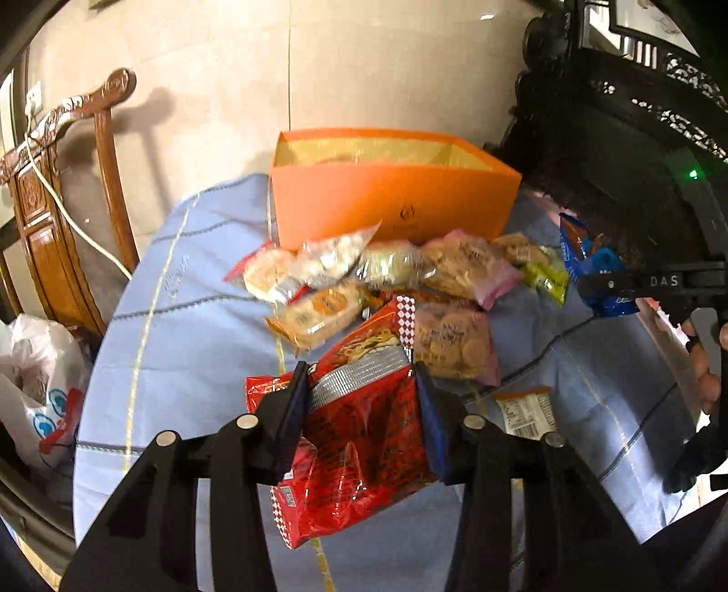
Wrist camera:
What distance is the red packet seen at (360, 437) from the camera at? I need it in centimetres. Leave out the unit. -> 10.1
Checking: how far is point (134, 176) from my camera right now? I need it in centimetres. Leave out the unit. -> 41.3
please estimate depth for point (169, 193)
I need it in centimetres. Leave out the unit. -> 47.2
For this image, determine the depth of point (561, 473). I need it in centimetres. Leave out the unit. -> 4.8
Which sits closer to the camera, point (355, 381) or point (454, 168), in this frame? -> point (355, 381)
the depth at point (309, 246)? I need it in centimetres. Leave out the unit. -> 26.5
